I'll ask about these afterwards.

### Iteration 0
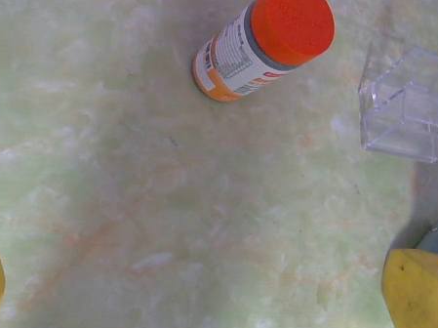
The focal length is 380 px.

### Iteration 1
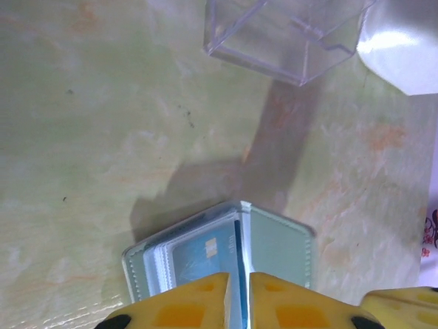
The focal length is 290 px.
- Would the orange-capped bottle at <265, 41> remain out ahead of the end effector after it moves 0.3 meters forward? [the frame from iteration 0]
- No
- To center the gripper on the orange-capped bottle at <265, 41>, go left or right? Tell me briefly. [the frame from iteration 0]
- The orange-capped bottle at <265, 41>? right.
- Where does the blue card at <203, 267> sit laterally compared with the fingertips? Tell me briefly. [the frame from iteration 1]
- 0.022 meters left, approximately.
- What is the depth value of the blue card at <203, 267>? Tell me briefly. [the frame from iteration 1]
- 0.172 meters from the camera.
